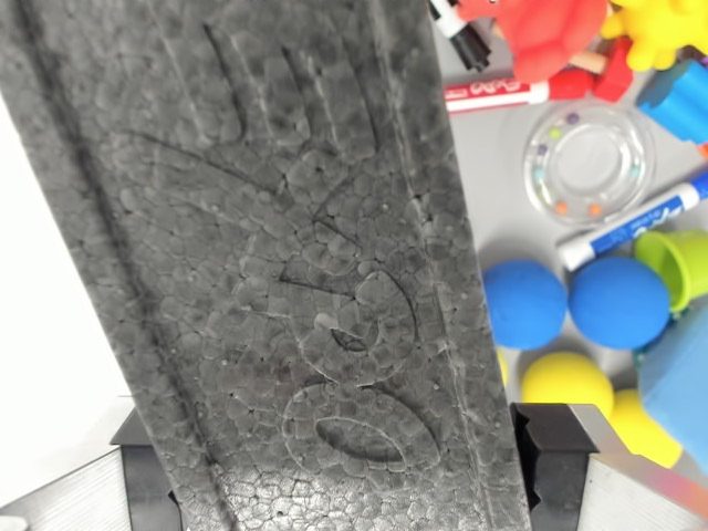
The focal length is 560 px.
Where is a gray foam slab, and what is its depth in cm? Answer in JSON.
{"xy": [288, 254], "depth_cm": 7.2}
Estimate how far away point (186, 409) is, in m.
0.081
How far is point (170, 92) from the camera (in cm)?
6.5
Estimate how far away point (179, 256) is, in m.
0.073
